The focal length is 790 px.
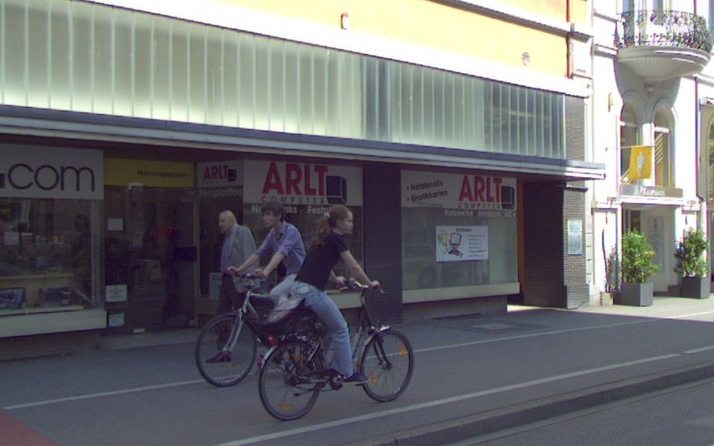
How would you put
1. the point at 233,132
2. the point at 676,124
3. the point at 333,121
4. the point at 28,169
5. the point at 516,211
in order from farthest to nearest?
the point at 676,124 → the point at 516,211 → the point at 333,121 → the point at 233,132 → the point at 28,169

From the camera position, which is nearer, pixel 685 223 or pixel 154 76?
pixel 154 76

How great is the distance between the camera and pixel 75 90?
10.4 m

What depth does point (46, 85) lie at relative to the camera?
998cm

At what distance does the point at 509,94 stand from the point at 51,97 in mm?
8614

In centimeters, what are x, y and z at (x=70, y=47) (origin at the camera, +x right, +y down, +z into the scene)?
(-379, -223, 1038)

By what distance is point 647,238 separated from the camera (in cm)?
1718

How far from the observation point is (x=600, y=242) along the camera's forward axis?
56.4 feet

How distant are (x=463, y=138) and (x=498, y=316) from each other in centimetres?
315

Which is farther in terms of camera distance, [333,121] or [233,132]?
[333,121]

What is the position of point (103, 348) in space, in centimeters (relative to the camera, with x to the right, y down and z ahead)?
(-321, 153, 994)

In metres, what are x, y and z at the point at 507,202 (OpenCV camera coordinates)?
(2.88, -0.38, 15.04)

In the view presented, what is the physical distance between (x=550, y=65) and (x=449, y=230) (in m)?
4.57

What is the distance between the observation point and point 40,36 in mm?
10048

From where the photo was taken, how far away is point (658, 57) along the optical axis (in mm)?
17655

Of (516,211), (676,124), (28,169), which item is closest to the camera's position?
(28,169)

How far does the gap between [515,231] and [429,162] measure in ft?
20.1

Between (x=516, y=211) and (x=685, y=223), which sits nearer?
(x=516, y=211)

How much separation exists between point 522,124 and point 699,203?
729 cm

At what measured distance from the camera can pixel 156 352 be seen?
388 inches

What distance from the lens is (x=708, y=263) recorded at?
19309 mm

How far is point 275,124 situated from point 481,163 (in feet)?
11.9

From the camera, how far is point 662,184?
21387 mm
